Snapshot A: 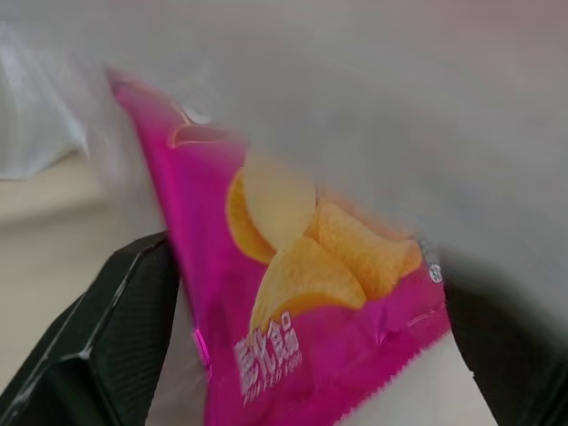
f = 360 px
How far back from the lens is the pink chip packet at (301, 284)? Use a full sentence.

The distance between the lens and the pink chip packet at (301, 284) is 10.4 centimeters.

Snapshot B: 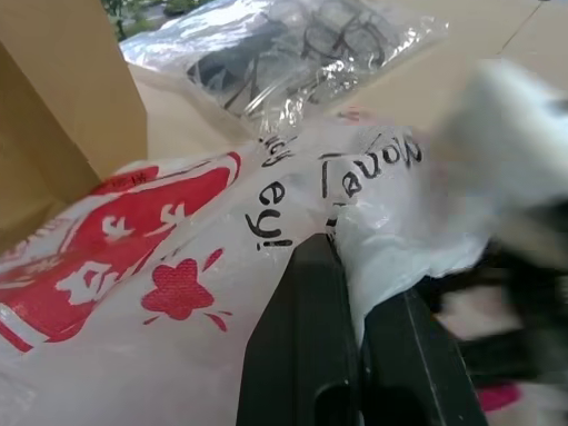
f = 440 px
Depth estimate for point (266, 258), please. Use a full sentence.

The camera is separated from point (266, 258) by 11.0 centimeters.

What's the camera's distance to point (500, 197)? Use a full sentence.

The camera is separated from point (500, 197) by 8.9 centimeters.

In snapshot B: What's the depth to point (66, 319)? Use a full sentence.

From the lens, point (66, 319) is about 13.3 centimeters away.

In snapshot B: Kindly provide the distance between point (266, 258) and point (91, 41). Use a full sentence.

As the crow flies, point (266, 258) to point (91, 41) is 25.9 centimeters.

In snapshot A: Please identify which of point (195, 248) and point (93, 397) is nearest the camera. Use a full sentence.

Comparing point (195, 248) and point (93, 397), the smaller distance from the camera belongs to point (93, 397).

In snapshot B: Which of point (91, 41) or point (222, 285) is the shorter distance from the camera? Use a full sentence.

Between point (91, 41) and point (222, 285), the one more in the foreground is point (222, 285).

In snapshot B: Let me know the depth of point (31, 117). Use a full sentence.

From the lens, point (31, 117) is about 24.4 centimeters away.

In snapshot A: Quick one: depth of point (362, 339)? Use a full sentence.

The range from the camera to point (362, 339) is 10.6 centimeters.

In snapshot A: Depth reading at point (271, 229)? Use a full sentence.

Point (271, 229) has a depth from the camera of 10.5 centimeters.

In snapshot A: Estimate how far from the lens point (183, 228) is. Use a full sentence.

The depth of point (183, 228) is 8.7 centimeters.

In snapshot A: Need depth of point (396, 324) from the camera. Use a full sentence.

The camera sees point (396, 324) at a depth of 11.1 centimeters.

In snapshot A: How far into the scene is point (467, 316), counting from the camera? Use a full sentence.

The camera is separated from point (467, 316) by 8.5 centimeters.

